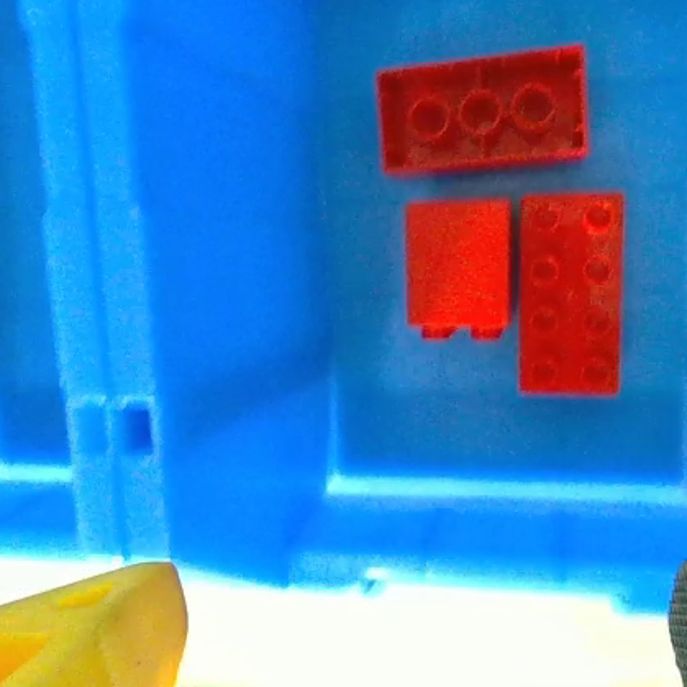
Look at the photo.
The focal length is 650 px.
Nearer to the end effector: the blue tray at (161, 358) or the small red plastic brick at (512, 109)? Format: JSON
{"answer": "blue tray"}
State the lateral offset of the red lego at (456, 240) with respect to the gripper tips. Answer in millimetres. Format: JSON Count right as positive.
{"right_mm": 10}
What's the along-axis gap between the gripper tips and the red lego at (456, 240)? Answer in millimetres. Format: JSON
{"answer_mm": 126}
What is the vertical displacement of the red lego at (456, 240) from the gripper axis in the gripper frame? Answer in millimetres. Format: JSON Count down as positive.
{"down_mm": -16}
